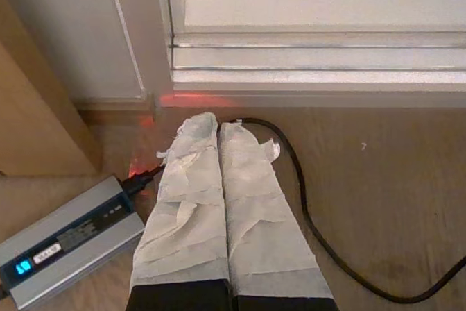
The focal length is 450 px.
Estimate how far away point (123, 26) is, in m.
0.570
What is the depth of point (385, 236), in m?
0.696
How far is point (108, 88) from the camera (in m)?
0.711
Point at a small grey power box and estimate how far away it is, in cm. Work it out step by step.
Location: (56, 250)
Edges: (3, 284), (132, 204)
Apparent span = sqrt((132 - 3)^2 + (284 - 204)^2) = 152 px
Real span ≈ 22.1 cm
Depth = focal length * real span / apparent span = 450 * 22.1 / 152 = 65.4 cm
